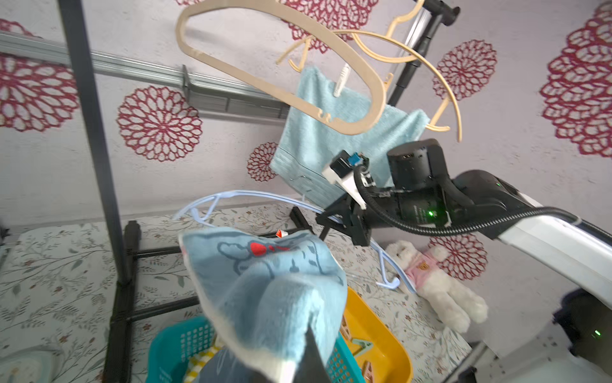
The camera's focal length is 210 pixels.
(1) In this picture, how far from the camera is pixel 502,137?
Solution: Maybe 630 mm.
(2) camera to pixel 435,315 distance pls
Solution: 700 mm.
(3) I want to know how far pixel 500,102 is from the camera.
Solution: About 629 mm.
(4) Compared with pixel 207,343, is pixel 89,253 closer to the camera? (yes/no)
Solution: No.
(5) What's the distance from my viewpoint to pixel 308,171?
Solution: 591 mm from the camera.
(6) Is it more than 1000 mm from the camera to pixel 132,176? (yes/no)
Solution: No.
